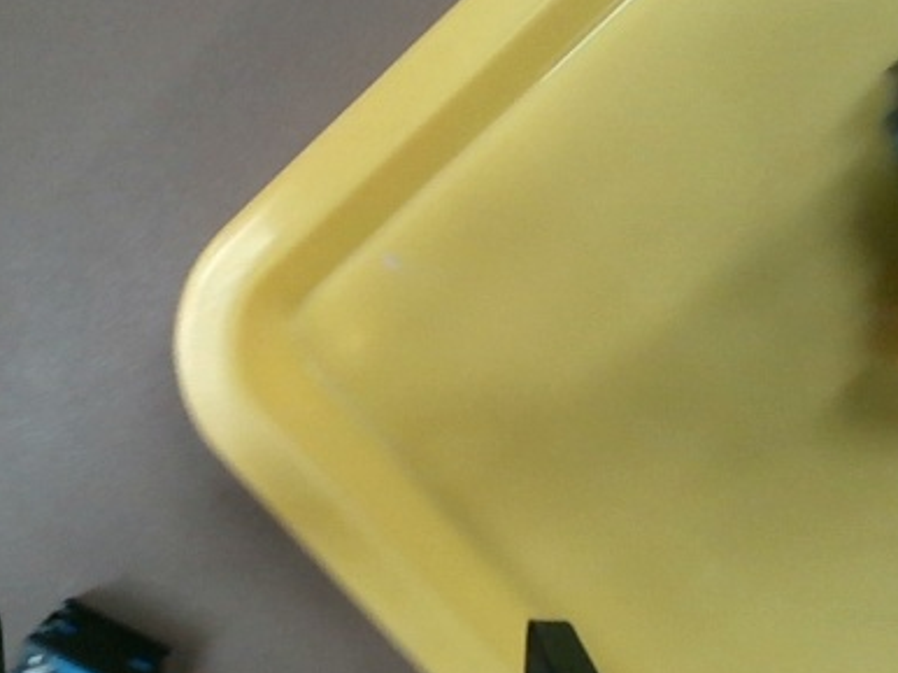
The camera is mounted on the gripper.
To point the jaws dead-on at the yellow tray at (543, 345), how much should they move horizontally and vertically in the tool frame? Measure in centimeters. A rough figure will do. right 6 centimetres and up 4 centimetres
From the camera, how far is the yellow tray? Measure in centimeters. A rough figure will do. 23 centimetres
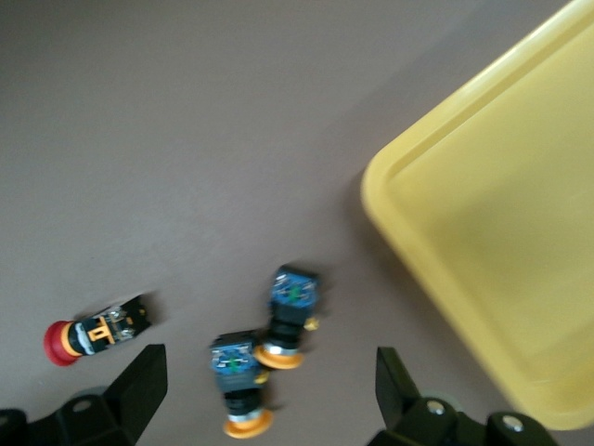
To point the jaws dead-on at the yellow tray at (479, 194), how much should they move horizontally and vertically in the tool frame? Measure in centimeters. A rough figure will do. right 16 centimetres and up 7 centimetres
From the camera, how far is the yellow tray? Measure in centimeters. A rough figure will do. 29 centimetres
